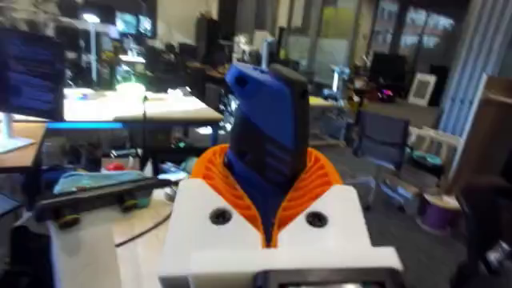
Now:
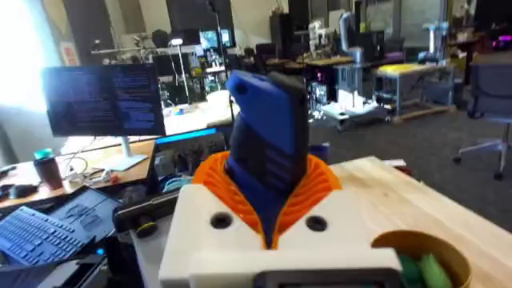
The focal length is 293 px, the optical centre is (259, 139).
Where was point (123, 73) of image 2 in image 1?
[22, 41]
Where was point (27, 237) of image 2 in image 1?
out of view
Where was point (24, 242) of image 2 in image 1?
out of view
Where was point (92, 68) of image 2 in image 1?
out of view
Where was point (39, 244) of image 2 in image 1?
out of view
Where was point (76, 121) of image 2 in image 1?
out of view
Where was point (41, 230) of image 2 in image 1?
out of view
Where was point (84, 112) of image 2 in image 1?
out of view
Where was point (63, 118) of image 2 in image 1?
out of view
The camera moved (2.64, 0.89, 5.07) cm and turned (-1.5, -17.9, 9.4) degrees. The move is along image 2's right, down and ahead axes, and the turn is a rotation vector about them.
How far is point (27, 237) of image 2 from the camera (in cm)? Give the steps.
Same point in image 1: out of view, so can't triangulate
Depth: about 70.3 cm
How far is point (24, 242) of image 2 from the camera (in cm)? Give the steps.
Same point in image 1: out of view, so can't triangulate
Depth: about 69.1 cm
